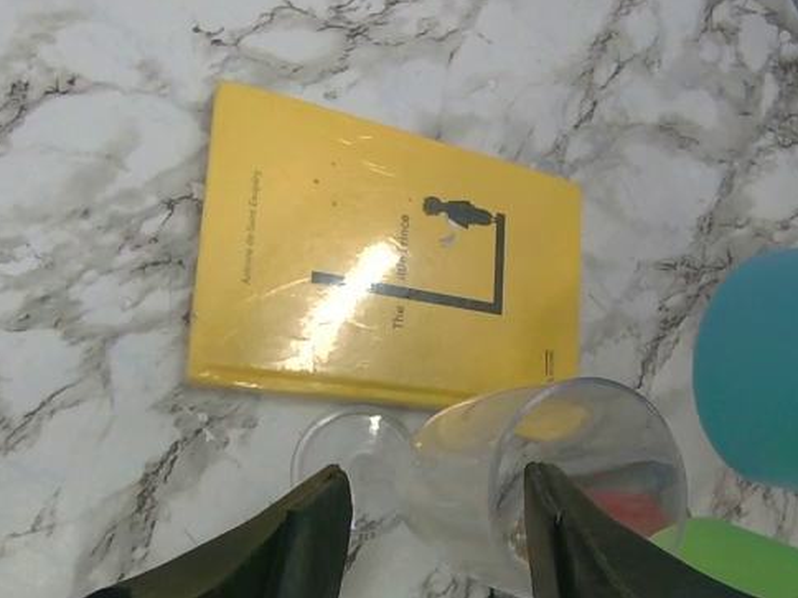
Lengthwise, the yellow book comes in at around 21.3 centimetres.
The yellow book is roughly 14.6 centimetres across.
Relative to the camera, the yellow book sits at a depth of 33.8 centimetres.
